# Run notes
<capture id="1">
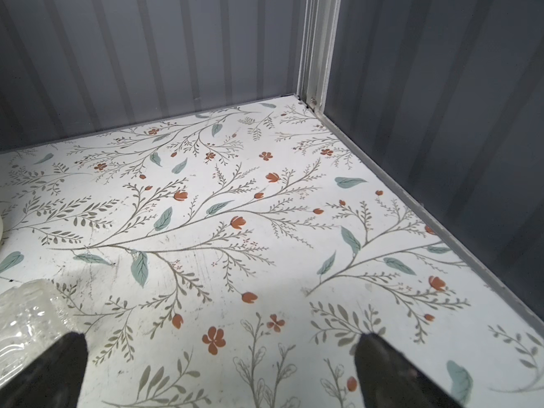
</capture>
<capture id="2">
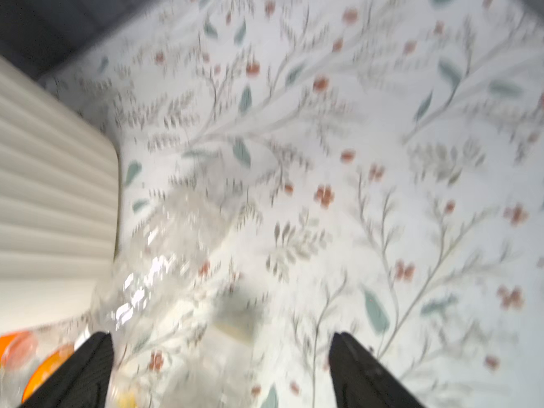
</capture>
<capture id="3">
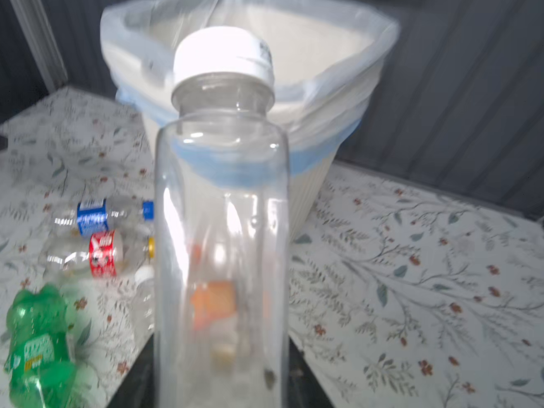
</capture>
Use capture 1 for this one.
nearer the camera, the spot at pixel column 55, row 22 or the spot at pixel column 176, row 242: the spot at pixel column 176, row 242
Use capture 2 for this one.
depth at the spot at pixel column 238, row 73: 296 millimetres
